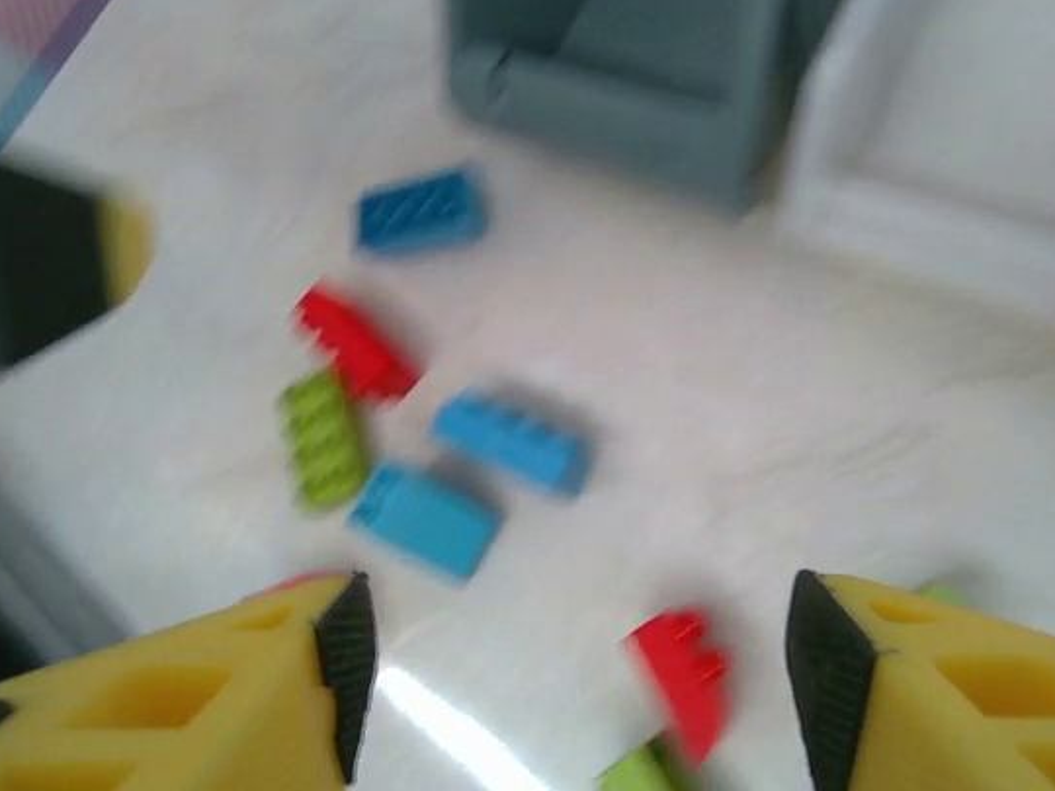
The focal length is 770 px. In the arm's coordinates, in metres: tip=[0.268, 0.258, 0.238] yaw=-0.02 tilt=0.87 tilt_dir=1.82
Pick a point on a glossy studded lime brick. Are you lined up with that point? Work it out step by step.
Glossy studded lime brick: at (323, 426)
Where the gripper would land if it went straight down: (755, 620)
Offset right in the picture ~ -0.190 m
Offset up in the picture ~ 0.087 m
Picture right, in the arm's axes = (cos(yaw), sin(yaw)) = (cos(-0.02), sin(-0.02)) = (1.000, -0.020)
Picture up, in the arm's axes = (-sin(yaw), cos(yaw)) = (0.020, 1.000)
Move = offset right * picture right + offset up * picture up = -0.190 * (1.000, -0.020) + 0.087 * (0.020, 1.000) = (-0.188, 0.091) m
Target = tip + move = (0.268, 0.258) + (-0.188, 0.091) = (0.080, 0.349) m
Length of the move = sqrt((-0.188)**2 + 0.091**2) = 0.209 m
Lined up (within 0.02 m)? 0.209 >= 0.02, so no
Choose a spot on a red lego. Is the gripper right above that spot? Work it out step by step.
Red lego: at (686, 670)
Where the gripper would land if it went straight down: (755, 620)
Offset right in the picture ~ -0.022 m
Offset up in the picture ~ -0.016 m
Picture right, in the arm's axes = (cos(yaw), sin(yaw)) = (cos(-0.02), sin(-0.02)) = (1.000, -0.020)
Picture up, in the arm's axes = (-sin(yaw), cos(yaw)) = (0.020, 1.000)
Move = offset right * picture right + offset up * picture up = -0.022 * (1.000, -0.020) + (-0.016) * (0.020, 1.000) = (-0.022, -0.016) m
Target = tip + move = (0.268, 0.258) + (-0.022, -0.016) = (0.246, 0.242) m
Length of the move = sqrt((-0.022)**2 + (-0.016)**2) = 0.027 m
Lined up (within 0.02 m)? 0.027 >= 0.02, so no
